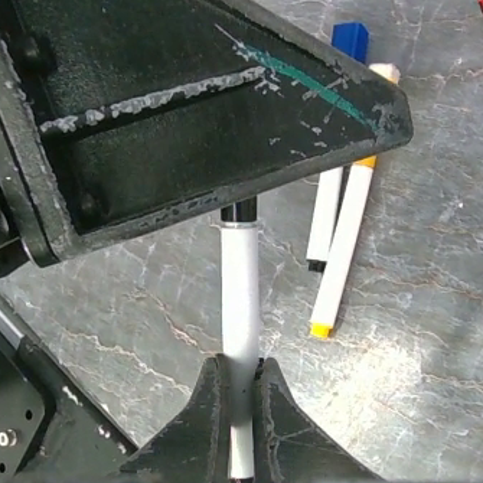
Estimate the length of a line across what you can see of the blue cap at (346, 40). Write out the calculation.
Physical span: about 1.5 cm
Opposite edges: (331, 38), (367, 43)
Span in the image = sqrt((367 - 331)^2 + (43 - 38)^2) = 36 px
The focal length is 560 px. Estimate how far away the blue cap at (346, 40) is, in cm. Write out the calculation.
Distance = focal length * physical span / span in the image = 560 * 1.5 / 36 = 23.3 cm
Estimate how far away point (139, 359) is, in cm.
29.5
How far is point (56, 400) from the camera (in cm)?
32.4
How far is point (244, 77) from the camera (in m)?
0.116
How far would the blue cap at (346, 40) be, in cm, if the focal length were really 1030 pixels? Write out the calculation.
Distance = focal length * physical span / span in the image = 1030 * 1.5 / 36 = 42.9 cm
